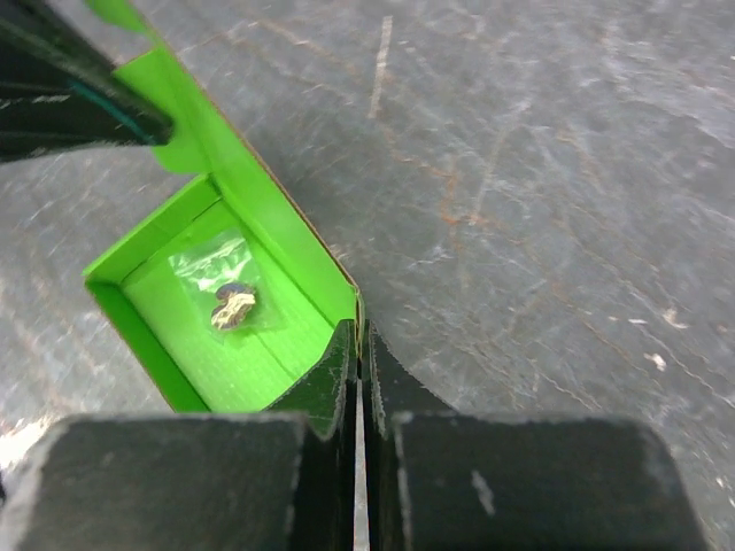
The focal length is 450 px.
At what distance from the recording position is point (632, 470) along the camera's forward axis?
0.103 ft

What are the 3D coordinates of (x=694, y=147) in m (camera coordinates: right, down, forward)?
(0.186, -0.073, 0.252)

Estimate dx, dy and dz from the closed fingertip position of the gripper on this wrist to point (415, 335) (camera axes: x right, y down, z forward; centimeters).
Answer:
(3.0, 1.5, 9.9)

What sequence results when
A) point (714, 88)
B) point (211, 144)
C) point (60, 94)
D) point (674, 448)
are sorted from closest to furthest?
point (60, 94) → point (211, 144) → point (674, 448) → point (714, 88)

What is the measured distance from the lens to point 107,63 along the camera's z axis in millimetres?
165

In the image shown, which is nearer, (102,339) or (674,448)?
(674,448)

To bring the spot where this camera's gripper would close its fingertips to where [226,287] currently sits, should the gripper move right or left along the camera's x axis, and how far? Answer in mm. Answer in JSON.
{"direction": "left", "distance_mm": 73}

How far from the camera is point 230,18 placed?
28.9cm

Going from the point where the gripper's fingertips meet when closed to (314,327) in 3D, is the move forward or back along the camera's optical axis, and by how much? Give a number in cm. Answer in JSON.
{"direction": "forward", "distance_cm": 8.9}

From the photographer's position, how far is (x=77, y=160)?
0.926ft

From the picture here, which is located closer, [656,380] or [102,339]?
[656,380]

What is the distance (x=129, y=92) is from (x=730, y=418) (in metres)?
0.318

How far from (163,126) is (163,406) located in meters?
0.156

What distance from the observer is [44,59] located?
143 millimetres

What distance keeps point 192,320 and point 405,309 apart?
4.63 inches

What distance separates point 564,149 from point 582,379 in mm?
130

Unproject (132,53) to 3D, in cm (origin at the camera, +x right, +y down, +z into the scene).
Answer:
(-15.3, -14.6, 29.2)

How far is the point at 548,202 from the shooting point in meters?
0.254

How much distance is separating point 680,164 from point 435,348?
0.173 m

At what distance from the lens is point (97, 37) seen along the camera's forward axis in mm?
296

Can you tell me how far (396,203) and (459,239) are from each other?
4.2cm

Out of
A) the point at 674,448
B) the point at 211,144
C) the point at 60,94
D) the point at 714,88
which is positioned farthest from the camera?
the point at 714,88

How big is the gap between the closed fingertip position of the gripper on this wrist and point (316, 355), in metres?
0.093

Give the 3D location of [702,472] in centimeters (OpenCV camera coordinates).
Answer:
(17.1, 10.0, 22.6)

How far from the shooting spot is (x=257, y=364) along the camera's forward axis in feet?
0.779

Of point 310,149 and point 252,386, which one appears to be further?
point 310,149

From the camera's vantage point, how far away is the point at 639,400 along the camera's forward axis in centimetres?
23.3
